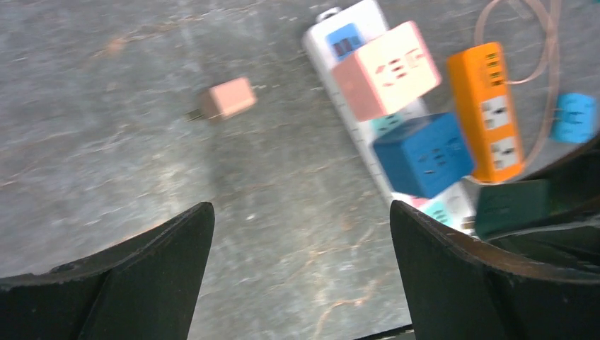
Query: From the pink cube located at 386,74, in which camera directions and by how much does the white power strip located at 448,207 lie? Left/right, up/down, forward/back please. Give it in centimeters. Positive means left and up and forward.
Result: (-9.6, -11.8, 9.6)
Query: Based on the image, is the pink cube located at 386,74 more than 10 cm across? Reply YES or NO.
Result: NO
